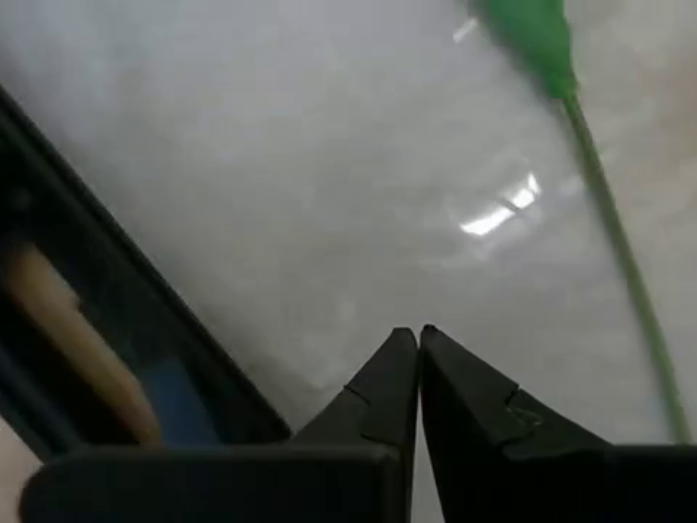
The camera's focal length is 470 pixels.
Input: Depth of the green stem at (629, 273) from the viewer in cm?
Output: 16.7
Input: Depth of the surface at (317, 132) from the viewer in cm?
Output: 17.7
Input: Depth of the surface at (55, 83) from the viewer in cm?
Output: 18.7
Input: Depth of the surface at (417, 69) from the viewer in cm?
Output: 17.0
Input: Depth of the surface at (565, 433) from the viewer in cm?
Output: 5.9
